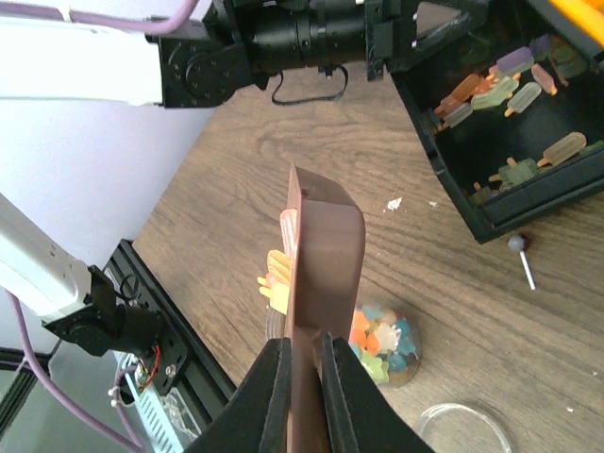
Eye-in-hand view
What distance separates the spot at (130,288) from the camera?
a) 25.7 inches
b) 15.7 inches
a) 25.7 inches
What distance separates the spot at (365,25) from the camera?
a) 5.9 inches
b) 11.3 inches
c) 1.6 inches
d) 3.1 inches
b) 11.3 inches
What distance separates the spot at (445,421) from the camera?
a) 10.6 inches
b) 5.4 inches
a) 10.6 inches
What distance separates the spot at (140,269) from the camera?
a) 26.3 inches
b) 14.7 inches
a) 26.3 inches
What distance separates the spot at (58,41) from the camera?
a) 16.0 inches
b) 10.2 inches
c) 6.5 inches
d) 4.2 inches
b) 10.2 inches
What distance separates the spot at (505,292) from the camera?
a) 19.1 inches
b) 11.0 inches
b) 11.0 inches
